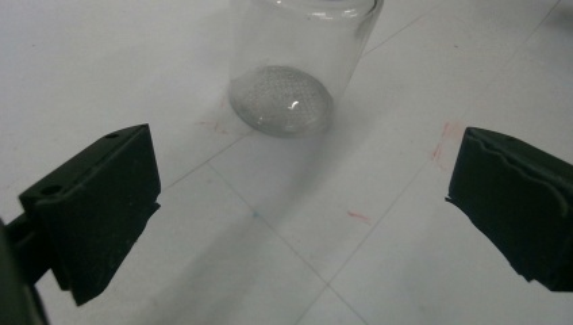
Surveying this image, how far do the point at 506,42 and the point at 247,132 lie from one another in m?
0.29

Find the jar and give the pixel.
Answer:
(291, 67)

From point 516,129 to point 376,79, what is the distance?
0.378 ft

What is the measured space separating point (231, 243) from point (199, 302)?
3.0 centimetres

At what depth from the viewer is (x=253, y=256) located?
143mm

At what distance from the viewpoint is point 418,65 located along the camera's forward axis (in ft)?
0.82

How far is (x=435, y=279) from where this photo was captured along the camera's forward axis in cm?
15.1

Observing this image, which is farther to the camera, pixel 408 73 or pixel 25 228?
pixel 408 73

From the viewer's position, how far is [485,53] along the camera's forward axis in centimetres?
28.0

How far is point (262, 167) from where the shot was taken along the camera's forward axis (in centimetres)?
17.2

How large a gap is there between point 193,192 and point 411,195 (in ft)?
0.42

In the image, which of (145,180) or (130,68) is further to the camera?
(130,68)

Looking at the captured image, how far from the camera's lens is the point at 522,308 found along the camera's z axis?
0.491 feet

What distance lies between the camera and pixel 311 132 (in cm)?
19.2

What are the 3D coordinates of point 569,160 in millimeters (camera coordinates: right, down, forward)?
(209, -2, 216)

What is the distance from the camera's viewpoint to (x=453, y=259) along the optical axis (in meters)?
0.16

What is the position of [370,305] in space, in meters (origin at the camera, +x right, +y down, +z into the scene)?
(0.040, 0.068, 0.139)
